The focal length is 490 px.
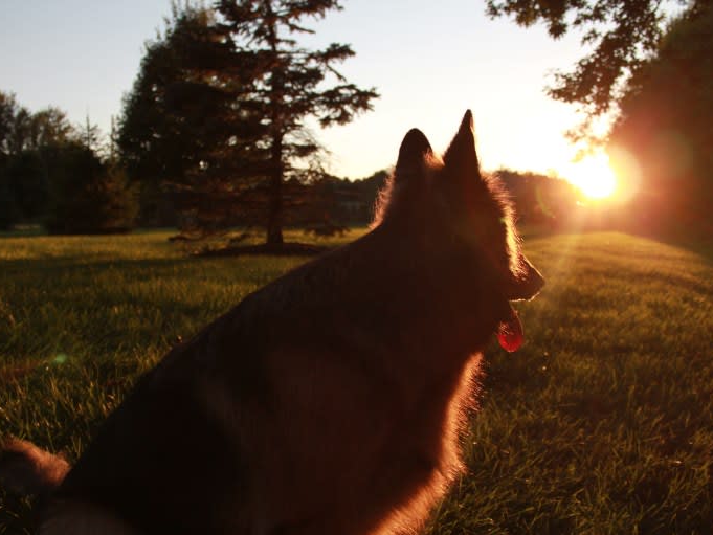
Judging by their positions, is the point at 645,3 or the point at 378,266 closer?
the point at 378,266

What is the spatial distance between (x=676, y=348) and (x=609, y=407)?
2.29 meters

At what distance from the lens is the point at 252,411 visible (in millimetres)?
1677

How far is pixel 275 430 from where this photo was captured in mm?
1664

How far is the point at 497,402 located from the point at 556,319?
11.5 ft

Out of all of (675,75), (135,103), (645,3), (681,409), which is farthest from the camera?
(135,103)

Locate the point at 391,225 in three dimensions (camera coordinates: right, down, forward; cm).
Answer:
(13, -16, 190)

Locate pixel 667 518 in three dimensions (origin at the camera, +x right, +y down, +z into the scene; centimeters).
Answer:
(168, 136, 270)

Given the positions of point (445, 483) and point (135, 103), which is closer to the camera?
point (445, 483)

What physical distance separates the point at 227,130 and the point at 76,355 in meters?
11.3

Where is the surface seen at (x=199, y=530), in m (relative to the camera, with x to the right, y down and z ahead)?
(-0.55, 0.92, 1.69)

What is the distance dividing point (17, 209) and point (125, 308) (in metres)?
50.2

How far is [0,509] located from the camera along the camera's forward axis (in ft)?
7.76

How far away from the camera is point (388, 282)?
1814 mm

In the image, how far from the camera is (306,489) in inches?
64.6

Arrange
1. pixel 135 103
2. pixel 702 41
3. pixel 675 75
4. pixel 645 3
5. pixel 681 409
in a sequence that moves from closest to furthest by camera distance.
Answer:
pixel 681 409, pixel 645 3, pixel 702 41, pixel 675 75, pixel 135 103

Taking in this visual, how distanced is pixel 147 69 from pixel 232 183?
105 ft

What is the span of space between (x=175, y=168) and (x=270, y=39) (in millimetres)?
24321

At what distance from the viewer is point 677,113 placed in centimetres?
3305

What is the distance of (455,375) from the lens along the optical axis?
1.97m

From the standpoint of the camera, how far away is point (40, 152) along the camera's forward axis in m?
58.2

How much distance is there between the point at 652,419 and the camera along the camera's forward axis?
12.4ft

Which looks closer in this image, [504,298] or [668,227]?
[504,298]
